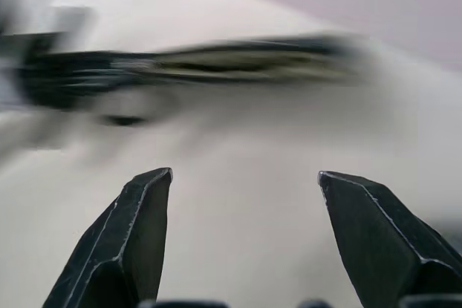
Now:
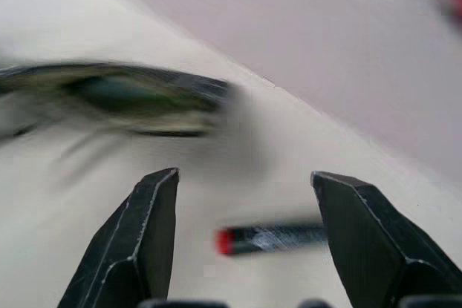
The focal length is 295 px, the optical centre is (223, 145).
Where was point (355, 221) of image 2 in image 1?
on the gripper
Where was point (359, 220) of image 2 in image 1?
on the gripper
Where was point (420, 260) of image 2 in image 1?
on the gripper
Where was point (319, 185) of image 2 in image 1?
on the gripper
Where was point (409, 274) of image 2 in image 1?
on the gripper
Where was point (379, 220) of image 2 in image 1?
on the gripper
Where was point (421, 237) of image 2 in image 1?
on the gripper
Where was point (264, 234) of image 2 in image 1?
hidden
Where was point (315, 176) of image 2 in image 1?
on the gripper
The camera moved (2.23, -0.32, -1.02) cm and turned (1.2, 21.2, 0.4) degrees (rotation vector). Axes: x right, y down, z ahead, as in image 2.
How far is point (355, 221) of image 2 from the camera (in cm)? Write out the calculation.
In image 1: it moves with the camera, so can't triangulate
Estimated depth ≈ 7.3 cm
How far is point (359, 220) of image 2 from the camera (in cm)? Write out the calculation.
In image 1: it moves with the camera, so can't triangulate
Estimated depth ≈ 7.1 cm
